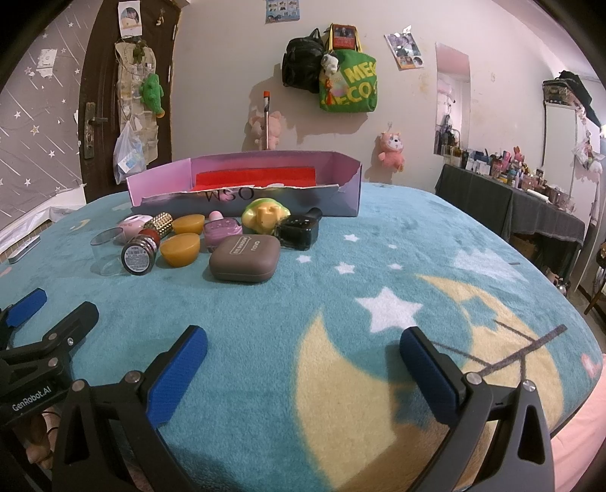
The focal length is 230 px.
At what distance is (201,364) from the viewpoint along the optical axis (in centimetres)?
9.8

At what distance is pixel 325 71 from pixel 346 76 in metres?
0.112

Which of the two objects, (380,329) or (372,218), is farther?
(372,218)

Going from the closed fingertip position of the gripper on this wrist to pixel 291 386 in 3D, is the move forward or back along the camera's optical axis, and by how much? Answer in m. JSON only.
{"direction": "back", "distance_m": 0.038}

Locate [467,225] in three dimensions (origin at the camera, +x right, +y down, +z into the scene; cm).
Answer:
(24.5, -5.5, 28.1)

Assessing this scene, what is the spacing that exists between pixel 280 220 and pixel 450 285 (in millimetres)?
157

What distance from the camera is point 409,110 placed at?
3.661 feet

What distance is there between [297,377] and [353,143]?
56.13 inches

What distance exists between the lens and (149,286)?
0.149 metres

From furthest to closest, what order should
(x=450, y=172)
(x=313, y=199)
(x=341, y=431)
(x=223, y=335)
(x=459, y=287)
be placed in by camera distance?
(x=450, y=172)
(x=313, y=199)
(x=459, y=287)
(x=223, y=335)
(x=341, y=431)

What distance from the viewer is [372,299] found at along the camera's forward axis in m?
0.144

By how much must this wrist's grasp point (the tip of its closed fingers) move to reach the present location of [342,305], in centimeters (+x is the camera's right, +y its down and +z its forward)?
(2.2, -1.0, 1.0)

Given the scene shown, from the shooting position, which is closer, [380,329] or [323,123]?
[380,329]

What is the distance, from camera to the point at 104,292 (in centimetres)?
13.8

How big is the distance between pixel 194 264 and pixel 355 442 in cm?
17.2

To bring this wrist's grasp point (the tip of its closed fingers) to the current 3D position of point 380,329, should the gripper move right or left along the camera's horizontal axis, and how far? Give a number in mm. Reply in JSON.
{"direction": "right", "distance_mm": 42}

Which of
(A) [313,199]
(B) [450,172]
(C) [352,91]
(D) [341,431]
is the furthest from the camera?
(B) [450,172]

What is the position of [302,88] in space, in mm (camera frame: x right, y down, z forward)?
(-4, -968, 1026)

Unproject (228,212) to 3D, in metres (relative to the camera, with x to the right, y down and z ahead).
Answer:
(-0.091, -0.061, 0.270)

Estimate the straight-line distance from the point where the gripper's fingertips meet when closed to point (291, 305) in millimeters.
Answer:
16

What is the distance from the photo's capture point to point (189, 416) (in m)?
0.073

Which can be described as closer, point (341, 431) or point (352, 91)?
point (341, 431)

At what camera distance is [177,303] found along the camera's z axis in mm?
136

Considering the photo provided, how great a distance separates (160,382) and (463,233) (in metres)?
0.333

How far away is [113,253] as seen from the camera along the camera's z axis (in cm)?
19.4

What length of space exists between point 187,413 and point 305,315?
8.3 centimetres

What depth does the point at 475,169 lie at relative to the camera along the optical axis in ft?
3.768
